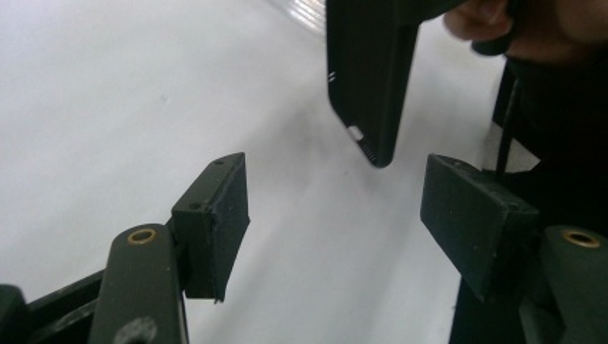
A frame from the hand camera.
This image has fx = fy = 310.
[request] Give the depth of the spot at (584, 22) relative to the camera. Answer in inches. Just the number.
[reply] 7.0
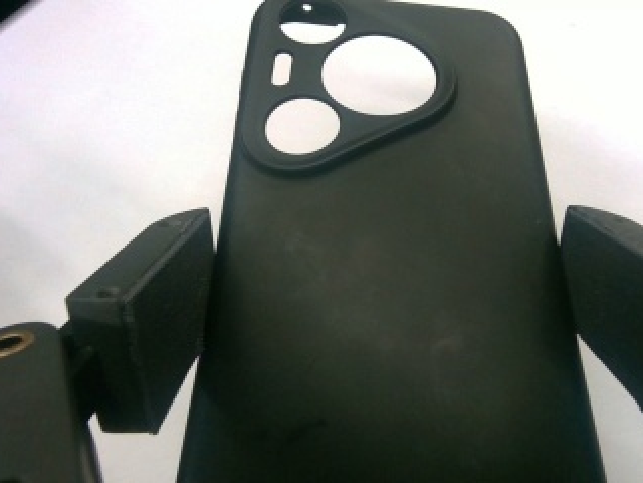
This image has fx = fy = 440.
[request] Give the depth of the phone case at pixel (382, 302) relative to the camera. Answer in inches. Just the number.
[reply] 3.4
